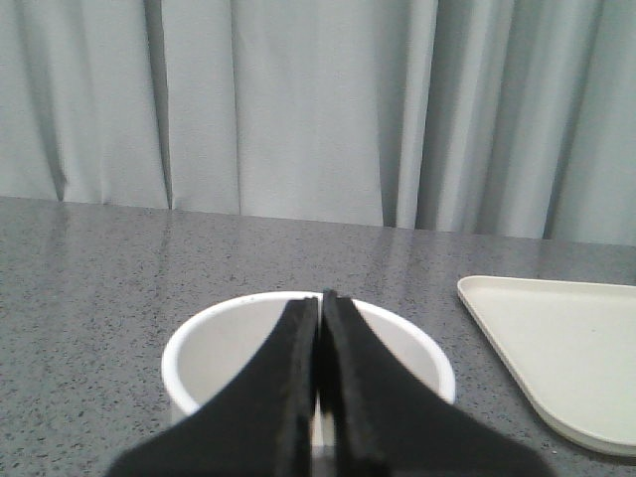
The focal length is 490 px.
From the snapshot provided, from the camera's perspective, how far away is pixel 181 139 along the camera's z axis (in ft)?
1.953

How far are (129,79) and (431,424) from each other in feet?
1.964

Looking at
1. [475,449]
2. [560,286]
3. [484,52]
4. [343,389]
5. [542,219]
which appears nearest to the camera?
[475,449]

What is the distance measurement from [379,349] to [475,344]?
29.7cm

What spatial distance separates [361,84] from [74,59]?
342 mm

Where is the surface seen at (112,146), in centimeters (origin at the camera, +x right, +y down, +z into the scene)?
(-25.1, -8.8, 60.1)

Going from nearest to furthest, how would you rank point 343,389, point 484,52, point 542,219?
point 343,389 → point 484,52 → point 542,219

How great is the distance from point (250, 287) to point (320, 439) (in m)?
0.304

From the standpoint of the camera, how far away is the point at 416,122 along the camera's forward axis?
24.00 inches

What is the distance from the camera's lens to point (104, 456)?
228mm

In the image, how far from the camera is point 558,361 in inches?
13.41

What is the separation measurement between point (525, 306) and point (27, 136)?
0.588 metres

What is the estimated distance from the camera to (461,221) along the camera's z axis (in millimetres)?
663

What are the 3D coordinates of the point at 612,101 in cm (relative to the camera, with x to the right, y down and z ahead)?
(36.7, -14.5, 61.7)

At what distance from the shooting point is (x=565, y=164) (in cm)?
66.1

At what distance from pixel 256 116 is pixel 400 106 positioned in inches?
7.14

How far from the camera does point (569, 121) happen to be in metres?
0.636

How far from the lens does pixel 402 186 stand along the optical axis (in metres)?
0.637

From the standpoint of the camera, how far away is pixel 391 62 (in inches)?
23.83

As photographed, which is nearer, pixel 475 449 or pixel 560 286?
pixel 475 449

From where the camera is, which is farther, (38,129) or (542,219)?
(542,219)

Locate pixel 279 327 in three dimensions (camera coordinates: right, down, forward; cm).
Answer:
(-0.8, 2.1, 9.5)

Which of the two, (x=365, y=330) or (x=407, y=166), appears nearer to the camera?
(x=365, y=330)
